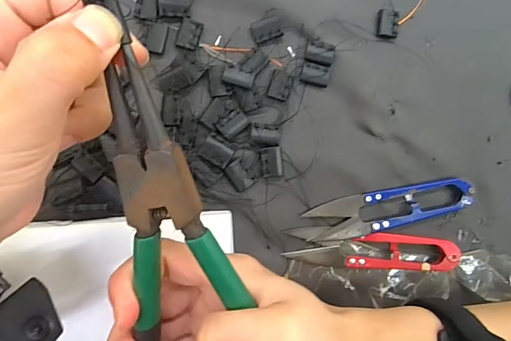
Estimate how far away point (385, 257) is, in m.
0.242
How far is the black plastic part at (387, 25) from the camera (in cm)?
26.2
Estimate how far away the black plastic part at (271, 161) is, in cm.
24.3
